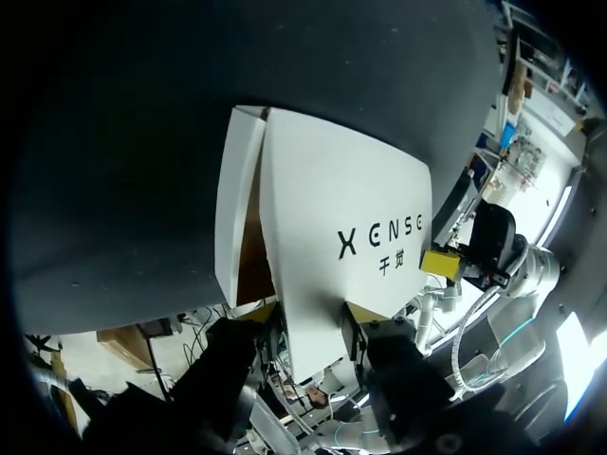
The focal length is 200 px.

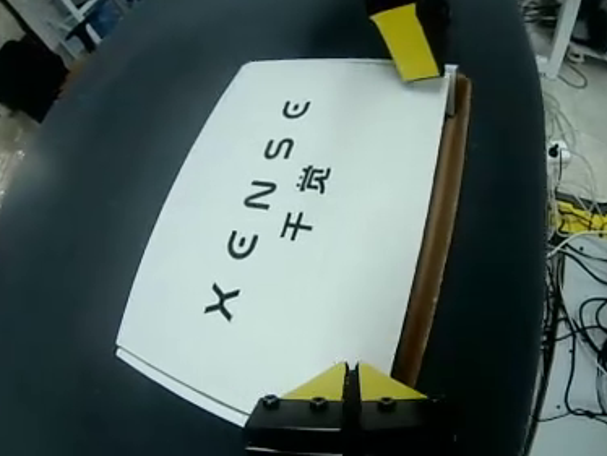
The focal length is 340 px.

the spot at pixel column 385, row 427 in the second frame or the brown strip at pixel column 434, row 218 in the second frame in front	the spot at pixel column 385, row 427 in the second frame
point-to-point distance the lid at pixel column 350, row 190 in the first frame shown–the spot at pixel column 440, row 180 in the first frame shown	16 inches
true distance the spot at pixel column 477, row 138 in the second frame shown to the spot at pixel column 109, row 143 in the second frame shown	14 inches
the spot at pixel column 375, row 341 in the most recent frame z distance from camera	5 inches
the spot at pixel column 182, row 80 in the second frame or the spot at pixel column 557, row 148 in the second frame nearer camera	the spot at pixel column 182, row 80 in the second frame
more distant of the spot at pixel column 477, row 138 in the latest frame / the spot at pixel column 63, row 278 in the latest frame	the spot at pixel column 63, row 278 in the latest frame
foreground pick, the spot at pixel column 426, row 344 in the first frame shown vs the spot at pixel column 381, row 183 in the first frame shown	the spot at pixel column 381, row 183 in the first frame shown
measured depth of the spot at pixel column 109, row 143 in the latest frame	13 inches
